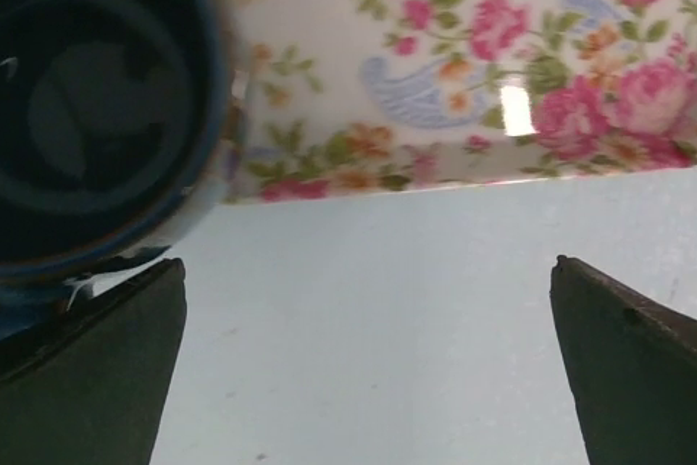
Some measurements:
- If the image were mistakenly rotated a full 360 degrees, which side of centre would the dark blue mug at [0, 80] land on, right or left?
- left
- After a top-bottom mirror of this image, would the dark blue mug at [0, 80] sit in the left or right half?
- left
